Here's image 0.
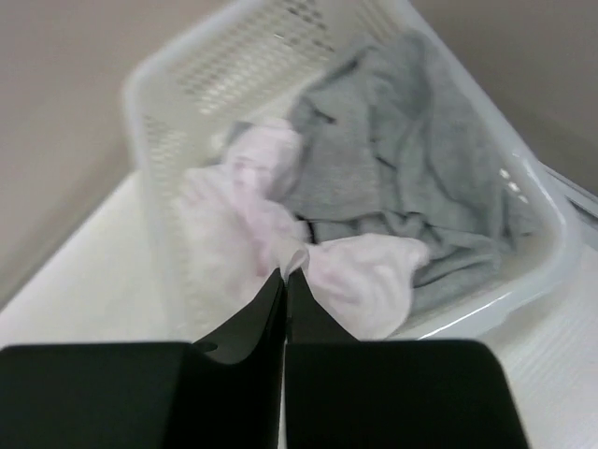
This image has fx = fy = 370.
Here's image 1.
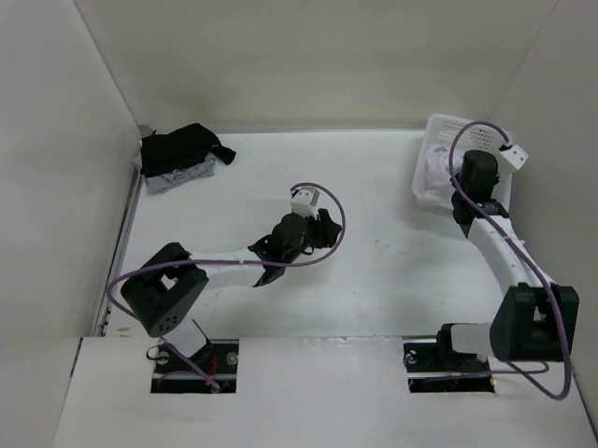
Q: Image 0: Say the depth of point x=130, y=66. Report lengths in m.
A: 0.416
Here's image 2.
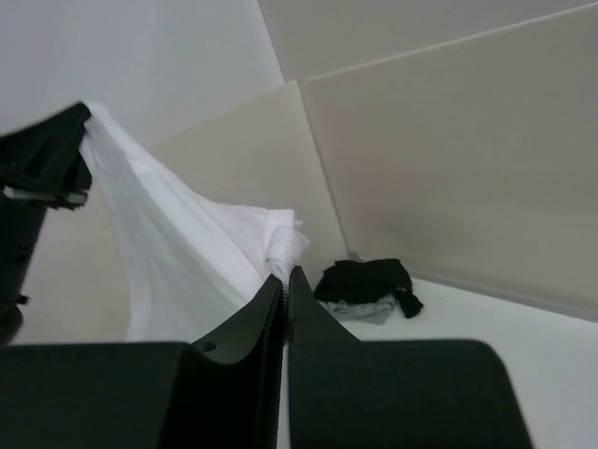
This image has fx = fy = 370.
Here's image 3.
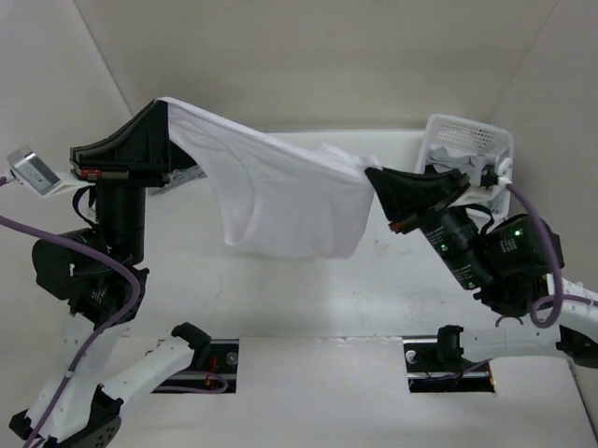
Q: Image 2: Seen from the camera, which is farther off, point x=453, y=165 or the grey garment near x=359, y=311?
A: grey garment near x=359, y=311
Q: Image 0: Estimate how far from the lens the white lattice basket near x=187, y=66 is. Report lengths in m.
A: 0.366
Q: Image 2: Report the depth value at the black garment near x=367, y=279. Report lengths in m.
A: 0.942
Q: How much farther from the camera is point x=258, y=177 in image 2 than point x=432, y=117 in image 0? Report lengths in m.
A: 0.683
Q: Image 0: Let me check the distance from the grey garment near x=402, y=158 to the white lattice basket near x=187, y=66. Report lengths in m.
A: 0.244
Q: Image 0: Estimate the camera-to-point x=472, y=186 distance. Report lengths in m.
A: 0.236
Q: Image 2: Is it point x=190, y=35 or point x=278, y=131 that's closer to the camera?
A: point x=190, y=35
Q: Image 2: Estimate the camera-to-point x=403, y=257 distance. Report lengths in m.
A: 1.025
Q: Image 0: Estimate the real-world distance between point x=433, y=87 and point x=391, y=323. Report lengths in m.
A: 0.158
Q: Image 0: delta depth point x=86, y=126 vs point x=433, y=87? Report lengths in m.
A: 0.185
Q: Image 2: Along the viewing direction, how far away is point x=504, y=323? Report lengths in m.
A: 0.748
